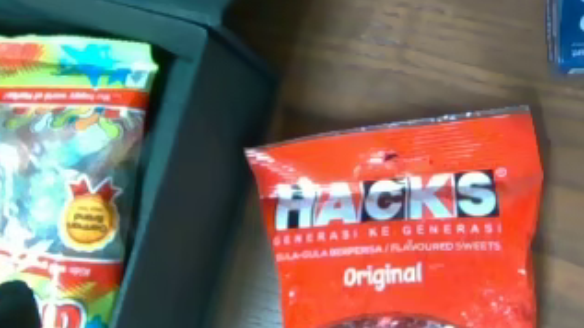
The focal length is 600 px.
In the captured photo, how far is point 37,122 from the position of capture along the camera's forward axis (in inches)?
10.50

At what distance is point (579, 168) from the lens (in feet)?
0.771

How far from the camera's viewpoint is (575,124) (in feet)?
0.776

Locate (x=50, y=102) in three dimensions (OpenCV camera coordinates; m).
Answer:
(-0.107, -0.028, 0.270)

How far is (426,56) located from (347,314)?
112mm

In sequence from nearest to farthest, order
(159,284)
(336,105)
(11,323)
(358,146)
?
(11,323) < (159,284) < (358,146) < (336,105)

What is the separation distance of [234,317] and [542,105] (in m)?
0.158

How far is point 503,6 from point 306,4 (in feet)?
0.284

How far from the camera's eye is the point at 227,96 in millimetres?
221

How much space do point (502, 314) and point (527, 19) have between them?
12.0cm

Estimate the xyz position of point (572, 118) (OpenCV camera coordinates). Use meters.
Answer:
(0.114, -0.018, 0.237)

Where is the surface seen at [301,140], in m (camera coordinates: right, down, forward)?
(0.004, -0.010, 0.238)

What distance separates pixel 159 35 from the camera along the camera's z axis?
236 mm

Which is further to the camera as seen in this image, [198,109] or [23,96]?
[23,96]

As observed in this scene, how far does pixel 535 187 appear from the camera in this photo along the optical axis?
0.732 ft

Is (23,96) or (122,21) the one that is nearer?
(122,21)

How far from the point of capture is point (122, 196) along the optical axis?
0.270 m

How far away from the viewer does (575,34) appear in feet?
0.713

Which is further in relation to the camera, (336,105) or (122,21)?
(336,105)

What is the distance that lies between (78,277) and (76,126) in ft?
0.212

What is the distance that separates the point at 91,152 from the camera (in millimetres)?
262

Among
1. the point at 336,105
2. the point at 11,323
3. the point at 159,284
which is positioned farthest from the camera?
the point at 336,105

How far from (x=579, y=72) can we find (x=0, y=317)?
0.698 ft
